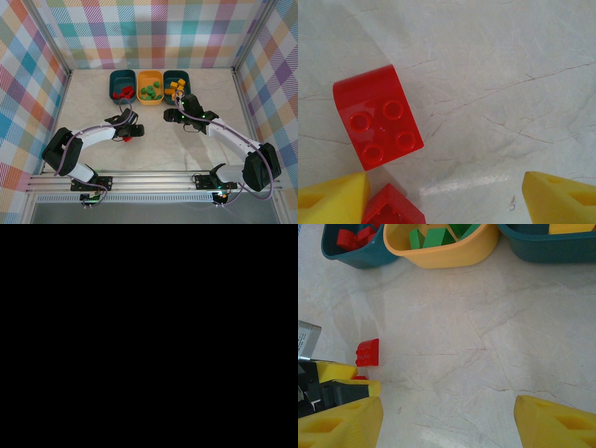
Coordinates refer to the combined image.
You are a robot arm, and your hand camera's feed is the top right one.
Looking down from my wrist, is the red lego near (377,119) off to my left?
yes

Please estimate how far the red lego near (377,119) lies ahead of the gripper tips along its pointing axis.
Around 0.3 in forward.

